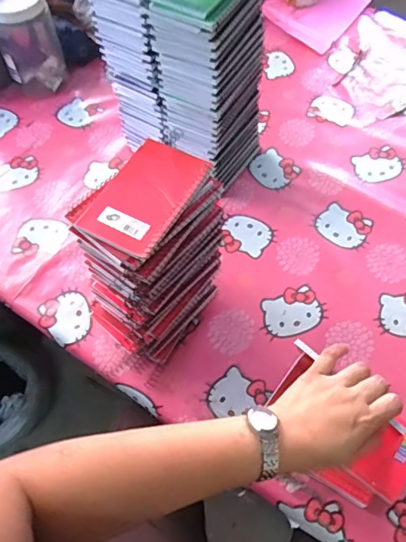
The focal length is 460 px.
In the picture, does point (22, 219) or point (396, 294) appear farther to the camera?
point (22, 219)

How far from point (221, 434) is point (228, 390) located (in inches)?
7.80

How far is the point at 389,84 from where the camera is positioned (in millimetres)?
868

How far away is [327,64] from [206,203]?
0.578 metres

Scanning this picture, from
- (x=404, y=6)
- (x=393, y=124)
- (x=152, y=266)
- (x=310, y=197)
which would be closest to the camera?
(x=152, y=266)

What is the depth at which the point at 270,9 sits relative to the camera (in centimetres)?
97.6

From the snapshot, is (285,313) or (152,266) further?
(285,313)

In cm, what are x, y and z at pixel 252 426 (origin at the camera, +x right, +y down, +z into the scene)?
(4.3, 13.5, 39.1)

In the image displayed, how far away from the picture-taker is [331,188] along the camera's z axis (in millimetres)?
745

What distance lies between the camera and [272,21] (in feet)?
3.150

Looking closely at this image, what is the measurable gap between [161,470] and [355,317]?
0.376 m

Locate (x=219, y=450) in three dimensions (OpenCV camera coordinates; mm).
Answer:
(14, 149, 371)

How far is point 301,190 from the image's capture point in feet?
2.456

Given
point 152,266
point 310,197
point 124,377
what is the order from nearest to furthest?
point 152,266
point 124,377
point 310,197

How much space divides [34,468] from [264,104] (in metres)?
0.723

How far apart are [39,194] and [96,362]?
317 mm

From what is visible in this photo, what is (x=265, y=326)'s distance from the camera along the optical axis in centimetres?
62.5

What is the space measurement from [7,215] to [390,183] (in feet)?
2.019

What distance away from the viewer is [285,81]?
0.892 meters

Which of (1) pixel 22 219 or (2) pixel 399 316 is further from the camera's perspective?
(1) pixel 22 219

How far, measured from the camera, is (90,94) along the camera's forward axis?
2.926 feet

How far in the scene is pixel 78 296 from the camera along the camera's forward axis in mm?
657

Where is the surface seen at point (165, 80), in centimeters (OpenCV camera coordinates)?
(-4.8, -24.7, 63.0)
